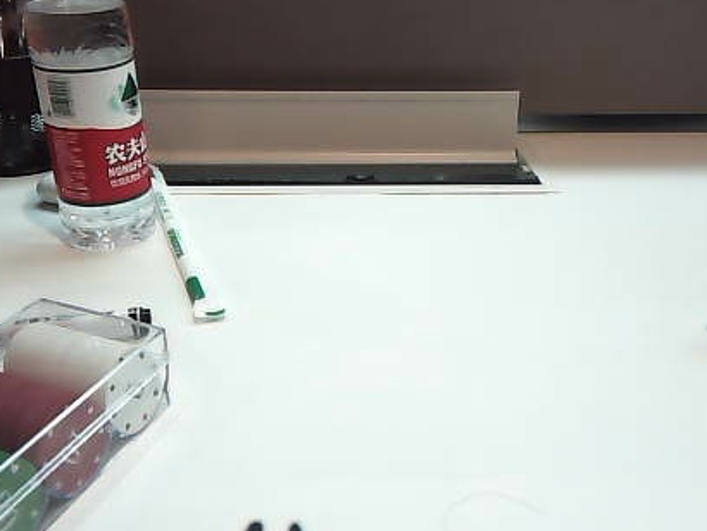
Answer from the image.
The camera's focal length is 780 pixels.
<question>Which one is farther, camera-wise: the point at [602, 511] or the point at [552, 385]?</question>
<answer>point at [552, 385]</answer>
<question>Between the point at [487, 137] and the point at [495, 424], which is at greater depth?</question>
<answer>point at [487, 137]</answer>
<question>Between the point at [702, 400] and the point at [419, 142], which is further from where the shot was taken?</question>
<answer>point at [419, 142]</answer>
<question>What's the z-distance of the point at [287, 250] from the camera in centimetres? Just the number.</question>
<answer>53.3</answer>
